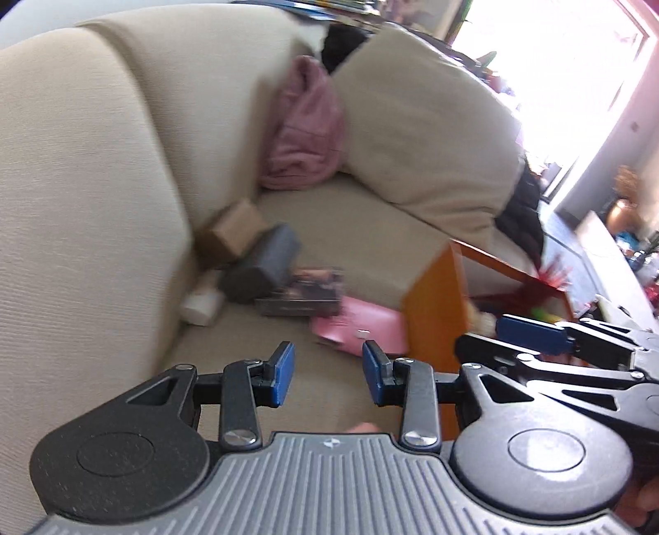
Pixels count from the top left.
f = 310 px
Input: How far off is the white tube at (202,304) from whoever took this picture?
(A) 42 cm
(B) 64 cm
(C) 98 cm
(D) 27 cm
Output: D
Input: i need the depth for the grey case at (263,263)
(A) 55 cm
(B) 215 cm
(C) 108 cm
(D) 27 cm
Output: D
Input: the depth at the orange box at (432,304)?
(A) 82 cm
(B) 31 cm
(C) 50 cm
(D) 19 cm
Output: B
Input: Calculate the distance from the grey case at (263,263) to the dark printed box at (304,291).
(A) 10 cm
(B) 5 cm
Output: B
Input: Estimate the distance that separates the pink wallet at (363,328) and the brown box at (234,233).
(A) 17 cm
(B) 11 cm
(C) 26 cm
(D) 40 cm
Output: A
